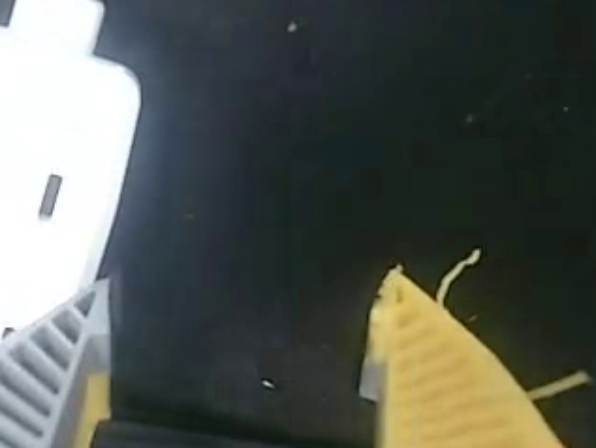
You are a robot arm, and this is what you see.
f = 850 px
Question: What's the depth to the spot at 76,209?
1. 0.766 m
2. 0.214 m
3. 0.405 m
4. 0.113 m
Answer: 4. 0.113 m

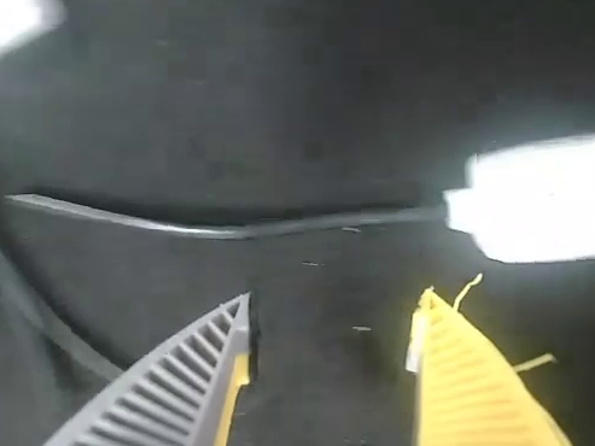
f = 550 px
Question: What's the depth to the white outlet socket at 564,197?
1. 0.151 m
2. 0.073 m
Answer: 1. 0.151 m

